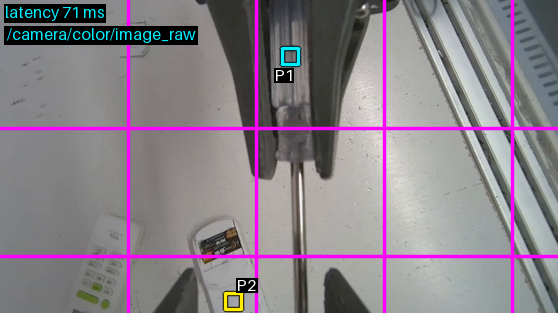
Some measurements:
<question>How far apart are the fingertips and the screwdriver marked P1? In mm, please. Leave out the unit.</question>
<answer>73</answer>
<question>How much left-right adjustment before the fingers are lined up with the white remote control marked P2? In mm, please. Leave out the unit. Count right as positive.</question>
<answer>-22</answer>
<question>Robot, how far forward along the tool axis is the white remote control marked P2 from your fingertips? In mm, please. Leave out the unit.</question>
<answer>121</answer>
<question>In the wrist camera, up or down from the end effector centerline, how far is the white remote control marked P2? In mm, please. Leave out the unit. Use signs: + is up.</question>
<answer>-205</answer>
